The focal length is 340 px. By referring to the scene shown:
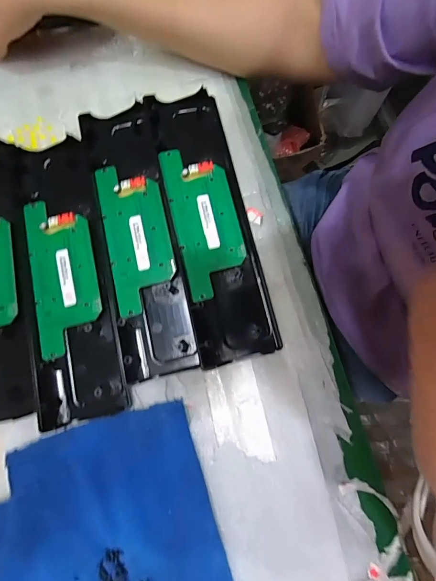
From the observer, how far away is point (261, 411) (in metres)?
0.279

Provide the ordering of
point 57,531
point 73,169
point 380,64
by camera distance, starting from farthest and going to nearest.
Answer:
point 73,169 → point 57,531 → point 380,64

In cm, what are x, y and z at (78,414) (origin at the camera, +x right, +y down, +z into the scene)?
(-11.0, 9.7, 28.9)

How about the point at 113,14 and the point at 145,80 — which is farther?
the point at 145,80

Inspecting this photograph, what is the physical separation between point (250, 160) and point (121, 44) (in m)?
0.186

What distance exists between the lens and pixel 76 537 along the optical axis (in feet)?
0.915

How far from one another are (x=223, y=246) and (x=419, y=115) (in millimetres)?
192

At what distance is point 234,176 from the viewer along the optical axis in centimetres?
30.9

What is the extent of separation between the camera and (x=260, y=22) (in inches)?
11.04

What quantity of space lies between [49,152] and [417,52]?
0.326 m

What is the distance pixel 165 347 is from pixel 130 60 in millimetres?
293

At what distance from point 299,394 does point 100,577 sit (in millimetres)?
195

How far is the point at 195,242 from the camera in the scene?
0.287 meters

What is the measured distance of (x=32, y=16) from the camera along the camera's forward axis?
0.928 feet

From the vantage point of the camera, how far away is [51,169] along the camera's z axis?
0.324 m

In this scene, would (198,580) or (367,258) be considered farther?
(367,258)

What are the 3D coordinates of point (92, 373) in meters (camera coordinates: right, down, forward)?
(-0.102, 0.066, 0.295)

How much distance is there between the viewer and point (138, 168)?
1.049 feet

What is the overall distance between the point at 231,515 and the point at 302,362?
0.411ft

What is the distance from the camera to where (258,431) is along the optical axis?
27.5cm

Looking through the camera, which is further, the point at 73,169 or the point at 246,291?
the point at 73,169

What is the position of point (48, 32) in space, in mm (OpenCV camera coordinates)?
(-176, -270, 340)

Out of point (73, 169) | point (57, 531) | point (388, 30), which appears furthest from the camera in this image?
point (73, 169)
